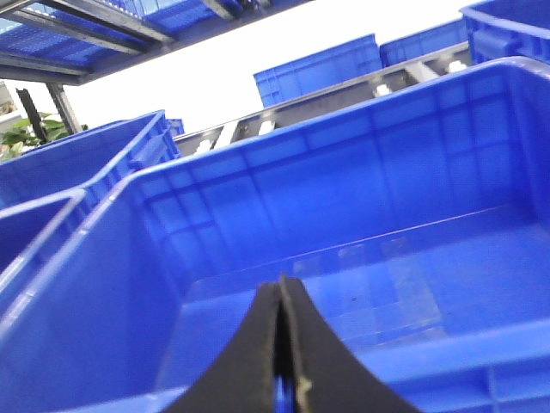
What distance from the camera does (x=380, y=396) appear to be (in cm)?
6.5

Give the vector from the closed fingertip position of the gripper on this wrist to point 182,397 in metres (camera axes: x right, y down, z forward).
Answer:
(-0.016, -0.001, -0.051)

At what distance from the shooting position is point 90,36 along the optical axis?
55.83 inches

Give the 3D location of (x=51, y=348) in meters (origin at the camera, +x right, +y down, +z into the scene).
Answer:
(-0.163, 0.109, 0.305)

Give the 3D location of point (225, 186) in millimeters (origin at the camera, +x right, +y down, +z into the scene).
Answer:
(-58, -12, 465)

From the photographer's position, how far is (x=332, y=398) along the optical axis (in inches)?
2.53

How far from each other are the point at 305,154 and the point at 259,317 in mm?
357

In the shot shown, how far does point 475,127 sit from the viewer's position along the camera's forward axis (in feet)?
1.361

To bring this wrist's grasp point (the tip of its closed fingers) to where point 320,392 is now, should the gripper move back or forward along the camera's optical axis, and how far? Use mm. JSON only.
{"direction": "back", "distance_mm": 51}

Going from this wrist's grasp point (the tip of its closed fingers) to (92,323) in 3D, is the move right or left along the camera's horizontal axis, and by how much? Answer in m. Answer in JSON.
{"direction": "left", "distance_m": 0.154}

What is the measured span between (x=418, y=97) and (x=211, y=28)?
1484 mm

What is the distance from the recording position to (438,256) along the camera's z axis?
42.0cm

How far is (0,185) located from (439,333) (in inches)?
33.45

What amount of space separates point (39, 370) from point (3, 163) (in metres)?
0.672

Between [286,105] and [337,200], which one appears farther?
[286,105]

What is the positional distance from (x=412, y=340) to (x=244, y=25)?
1586 mm

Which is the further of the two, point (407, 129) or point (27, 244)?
point (27, 244)

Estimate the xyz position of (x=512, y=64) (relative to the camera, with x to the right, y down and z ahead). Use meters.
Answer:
(0.207, -0.117, 0.375)

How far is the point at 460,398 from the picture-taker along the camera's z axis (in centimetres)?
16.8

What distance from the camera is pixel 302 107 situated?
3.347ft

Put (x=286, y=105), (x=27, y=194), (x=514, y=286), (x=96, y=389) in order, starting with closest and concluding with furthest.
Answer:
(x=96, y=389) → (x=514, y=286) → (x=27, y=194) → (x=286, y=105)

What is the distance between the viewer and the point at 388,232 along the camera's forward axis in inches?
18.71

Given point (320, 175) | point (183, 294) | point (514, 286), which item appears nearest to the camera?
point (514, 286)

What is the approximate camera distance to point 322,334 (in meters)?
0.085

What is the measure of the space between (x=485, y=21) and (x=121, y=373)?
1.877ft

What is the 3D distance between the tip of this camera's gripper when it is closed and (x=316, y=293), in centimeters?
32.8

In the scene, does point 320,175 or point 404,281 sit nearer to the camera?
point 404,281
